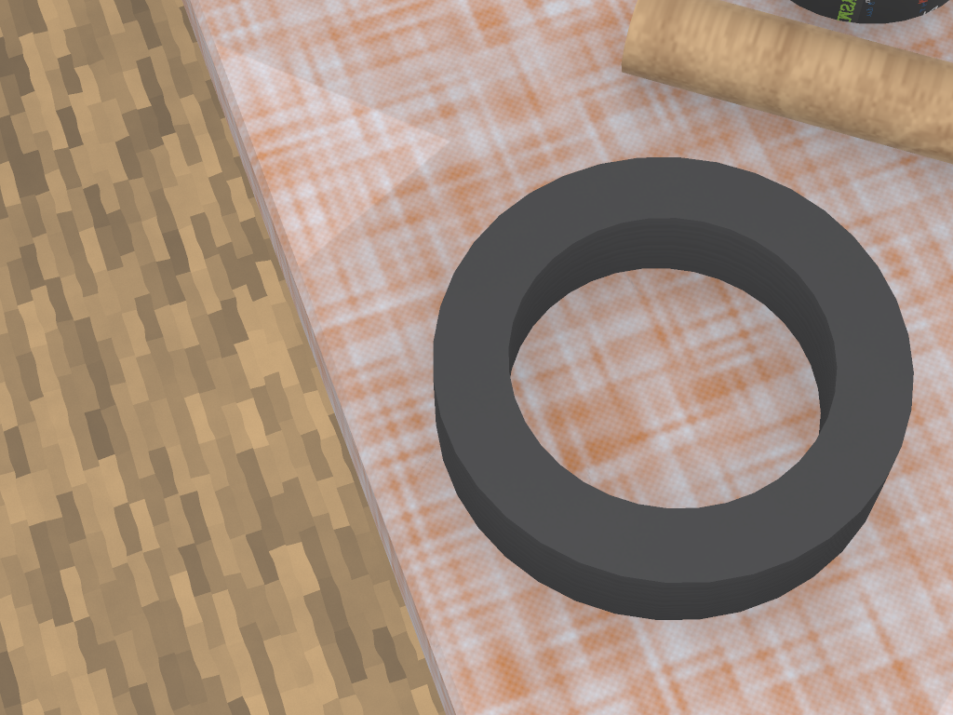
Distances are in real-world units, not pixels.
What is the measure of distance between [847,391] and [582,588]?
0.08 metres

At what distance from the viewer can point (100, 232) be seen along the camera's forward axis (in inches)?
50.50

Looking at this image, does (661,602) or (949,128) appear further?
(949,128)

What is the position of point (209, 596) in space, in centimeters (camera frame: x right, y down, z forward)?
(-16.6, 14.9, 115.9)

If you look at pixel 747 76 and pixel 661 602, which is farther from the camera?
pixel 747 76

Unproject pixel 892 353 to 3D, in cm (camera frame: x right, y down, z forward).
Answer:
(9.6, -0.1, 43.1)

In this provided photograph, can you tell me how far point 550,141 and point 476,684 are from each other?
149 mm

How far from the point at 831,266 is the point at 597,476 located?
0.07m

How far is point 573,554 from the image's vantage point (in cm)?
40.8

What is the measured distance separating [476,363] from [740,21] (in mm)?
118

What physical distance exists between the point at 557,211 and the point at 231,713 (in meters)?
0.74

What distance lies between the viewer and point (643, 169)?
45.5cm

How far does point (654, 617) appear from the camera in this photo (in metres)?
0.42

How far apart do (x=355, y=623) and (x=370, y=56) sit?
2.282ft

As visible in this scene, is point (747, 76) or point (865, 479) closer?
point (865, 479)

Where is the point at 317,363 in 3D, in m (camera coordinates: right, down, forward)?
(-0.041, 0.002, 0.484)

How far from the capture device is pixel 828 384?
0.44 m

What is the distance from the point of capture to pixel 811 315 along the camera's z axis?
0.45 m

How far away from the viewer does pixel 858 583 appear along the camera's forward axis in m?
0.43

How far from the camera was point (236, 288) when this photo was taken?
4.139 ft

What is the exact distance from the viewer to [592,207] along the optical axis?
1.476 ft
